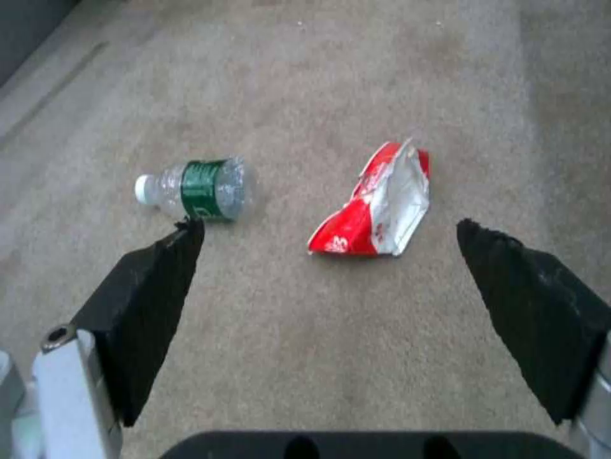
What's the length of the vector from the red snack wrapper at pixel (375, 204) to the green label at pixel (203, 189) (inches)? Number only. -> 8.1
I need to know if the red snack wrapper at pixel (375, 204) is closer than 20 in to the camera. -> yes
Which is closer to the camera if you compare point (424, 33) and the green label at pixel (203, 189)? -> green label at pixel (203, 189)
Can you tell how far point (426, 249) is from the camera (inches)? Number only. -> 13.5
For point (470, 326) and point (532, 136), whose distance to the camera is larger? -> point (532, 136)
Less than 5 in from the camera: is that where point (105, 293) is? -> yes
Please verify whether the lens is less than 6.5 in from point (494, 143). -> no
